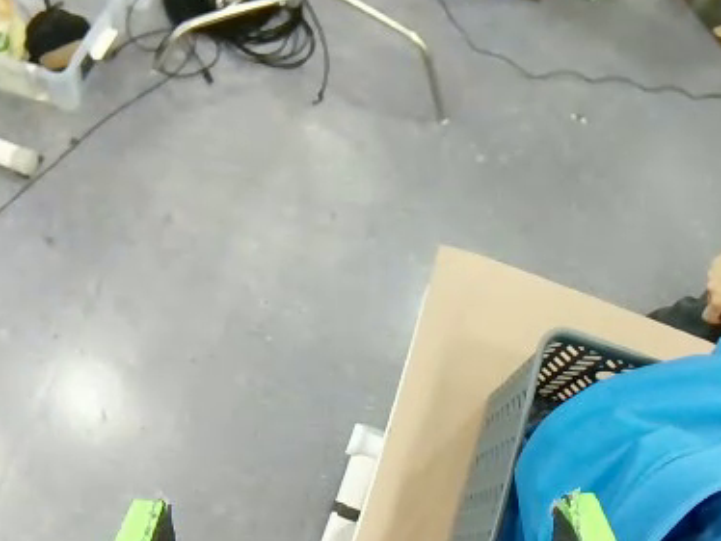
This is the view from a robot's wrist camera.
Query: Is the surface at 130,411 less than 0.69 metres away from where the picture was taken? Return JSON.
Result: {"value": false}
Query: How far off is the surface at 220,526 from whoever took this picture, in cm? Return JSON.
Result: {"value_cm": 130.4}
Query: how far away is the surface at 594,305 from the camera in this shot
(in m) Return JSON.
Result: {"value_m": 0.650}
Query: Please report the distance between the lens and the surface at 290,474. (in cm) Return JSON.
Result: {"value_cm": 136.7}
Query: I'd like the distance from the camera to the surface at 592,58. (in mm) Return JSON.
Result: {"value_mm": 1987}
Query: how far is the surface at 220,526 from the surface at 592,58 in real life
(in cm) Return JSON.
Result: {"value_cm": 165.9}
